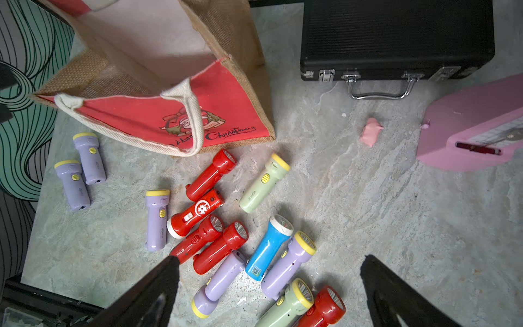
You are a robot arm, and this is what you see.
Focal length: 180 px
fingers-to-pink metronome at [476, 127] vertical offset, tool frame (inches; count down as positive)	-0.7
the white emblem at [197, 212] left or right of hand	left
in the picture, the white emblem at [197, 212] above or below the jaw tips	above
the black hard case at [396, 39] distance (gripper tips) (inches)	15.9
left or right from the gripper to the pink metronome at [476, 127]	right
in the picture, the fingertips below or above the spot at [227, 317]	above
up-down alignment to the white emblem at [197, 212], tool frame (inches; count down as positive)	6.7
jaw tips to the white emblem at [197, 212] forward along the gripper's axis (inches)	9.2
